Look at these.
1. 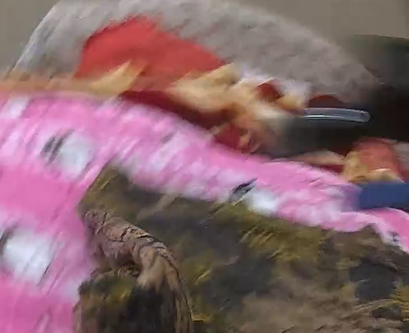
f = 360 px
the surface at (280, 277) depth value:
0.249 m
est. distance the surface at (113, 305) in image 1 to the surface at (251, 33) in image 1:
1.050 m
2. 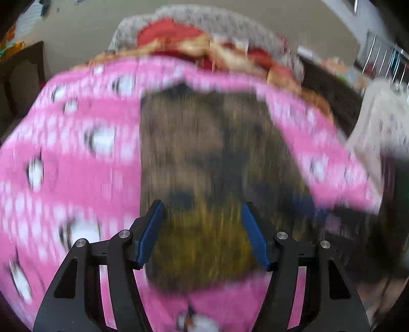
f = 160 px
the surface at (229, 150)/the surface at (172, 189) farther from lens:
The surface at (229, 150)
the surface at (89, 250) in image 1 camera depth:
0.233 m
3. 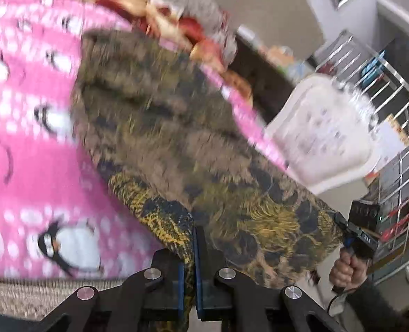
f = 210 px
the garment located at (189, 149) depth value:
0.318 m
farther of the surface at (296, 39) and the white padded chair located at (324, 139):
The surface at (296, 39)
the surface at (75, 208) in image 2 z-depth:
0.116 m
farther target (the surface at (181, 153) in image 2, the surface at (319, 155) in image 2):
The surface at (319, 155) in image 2
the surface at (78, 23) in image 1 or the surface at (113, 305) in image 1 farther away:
The surface at (78, 23) in image 1
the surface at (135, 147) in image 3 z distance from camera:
0.232 m
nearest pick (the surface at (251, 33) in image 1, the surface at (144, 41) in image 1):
The surface at (144, 41) in image 1
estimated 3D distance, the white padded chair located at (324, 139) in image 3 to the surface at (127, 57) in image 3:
0.784 m
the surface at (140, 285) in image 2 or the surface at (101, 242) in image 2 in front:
The surface at (101, 242) in image 2
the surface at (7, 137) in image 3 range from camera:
0.129 m
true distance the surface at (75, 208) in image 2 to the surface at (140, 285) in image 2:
0.097 m
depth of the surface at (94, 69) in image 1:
0.837 m
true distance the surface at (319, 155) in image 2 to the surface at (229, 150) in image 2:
0.258 m
